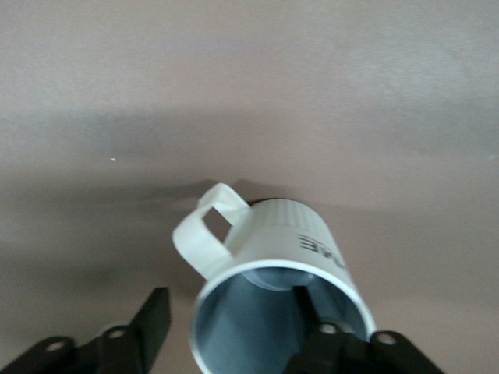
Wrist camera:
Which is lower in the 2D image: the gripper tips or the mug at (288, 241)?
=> the gripper tips
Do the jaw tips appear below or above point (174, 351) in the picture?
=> above
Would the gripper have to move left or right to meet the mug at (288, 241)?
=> right
